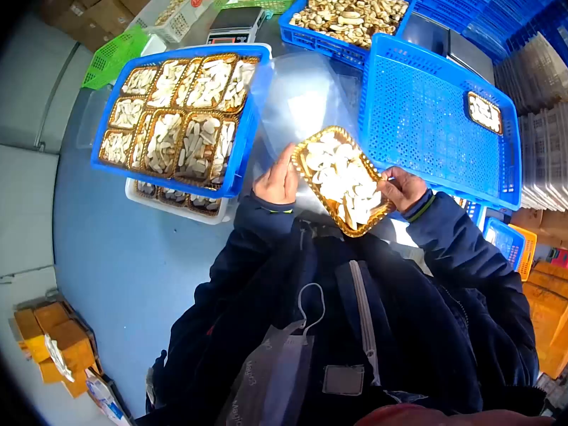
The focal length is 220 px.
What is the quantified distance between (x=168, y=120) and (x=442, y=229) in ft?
2.162

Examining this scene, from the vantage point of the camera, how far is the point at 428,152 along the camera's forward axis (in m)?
0.506

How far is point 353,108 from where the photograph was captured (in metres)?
0.617

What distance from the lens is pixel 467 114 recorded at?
48.0 centimetres

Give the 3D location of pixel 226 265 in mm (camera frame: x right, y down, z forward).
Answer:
(-100, 92, 365)

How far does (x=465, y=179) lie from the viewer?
487 millimetres

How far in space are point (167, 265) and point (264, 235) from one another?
1221mm

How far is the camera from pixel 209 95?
0.479m

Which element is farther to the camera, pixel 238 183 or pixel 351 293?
pixel 238 183

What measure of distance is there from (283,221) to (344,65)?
0.610 m

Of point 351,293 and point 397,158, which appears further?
point 397,158

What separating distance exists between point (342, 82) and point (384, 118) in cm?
21.8

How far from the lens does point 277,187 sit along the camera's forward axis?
0.352m

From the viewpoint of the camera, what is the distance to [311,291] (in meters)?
0.230

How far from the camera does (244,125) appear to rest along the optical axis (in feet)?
1.505

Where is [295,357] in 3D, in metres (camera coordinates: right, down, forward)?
(0.008, 0.123, 0.157)

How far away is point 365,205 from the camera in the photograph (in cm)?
36.7

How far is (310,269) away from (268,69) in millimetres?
492

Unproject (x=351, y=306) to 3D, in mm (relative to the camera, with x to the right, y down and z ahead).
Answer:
(70, 100, 208)

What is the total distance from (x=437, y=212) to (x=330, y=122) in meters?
0.454
